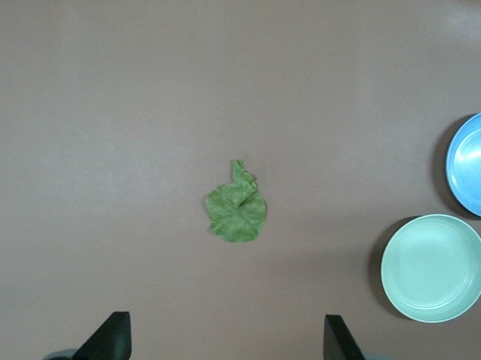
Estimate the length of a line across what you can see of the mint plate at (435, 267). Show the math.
True size ≈ 19.8 cm
Edges: (430, 214), (438, 321)
Size in the image = √((438 - 430)² + (321 - 214)²) = 107 px
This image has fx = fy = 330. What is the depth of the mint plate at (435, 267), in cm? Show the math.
Depth = focal length × true size / size in the image = 330 × 19.8 / 107 = 61.1 cm
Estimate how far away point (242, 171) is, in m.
0.578
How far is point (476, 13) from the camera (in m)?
0.592
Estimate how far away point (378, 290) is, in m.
0.611
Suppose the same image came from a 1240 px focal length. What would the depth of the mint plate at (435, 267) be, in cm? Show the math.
Depth = focal length × true size / size in the image = 1240 × 19.8 / 107 = 229.5 cm
